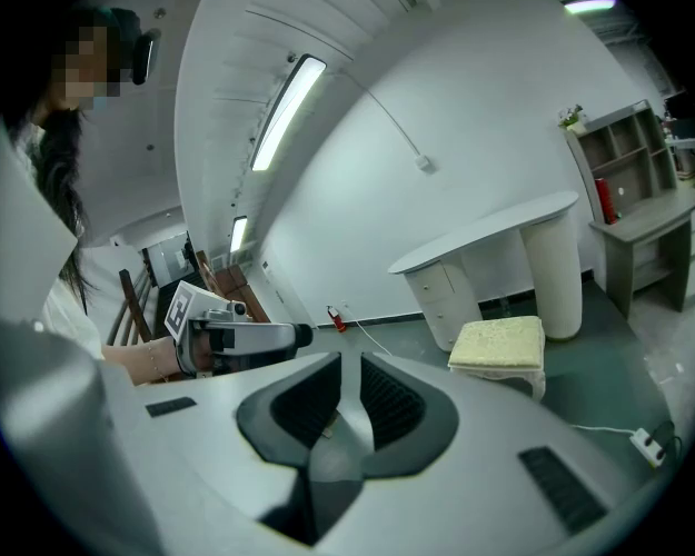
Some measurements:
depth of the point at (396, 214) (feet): 4.3
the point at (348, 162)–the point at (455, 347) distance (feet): 5.2
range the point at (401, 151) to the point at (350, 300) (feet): 5.6
